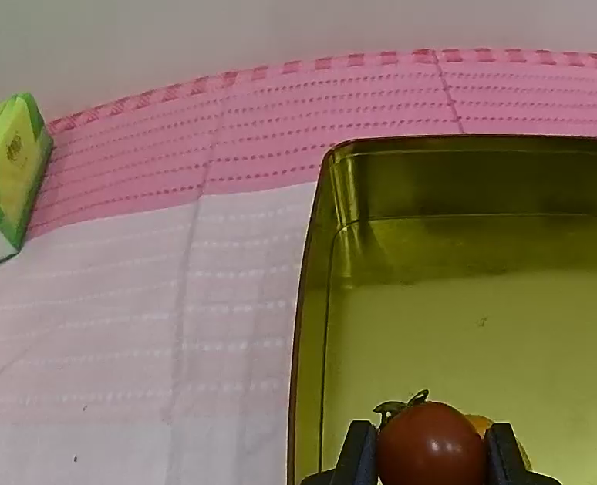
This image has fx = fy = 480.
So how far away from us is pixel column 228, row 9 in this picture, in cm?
34.8 cm.

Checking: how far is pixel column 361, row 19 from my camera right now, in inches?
13.6 in.

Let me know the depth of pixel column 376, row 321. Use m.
0.194 m.

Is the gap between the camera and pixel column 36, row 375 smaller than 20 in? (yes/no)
Yes.

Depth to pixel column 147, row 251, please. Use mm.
255 mm.

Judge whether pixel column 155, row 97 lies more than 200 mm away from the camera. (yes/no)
Yes.

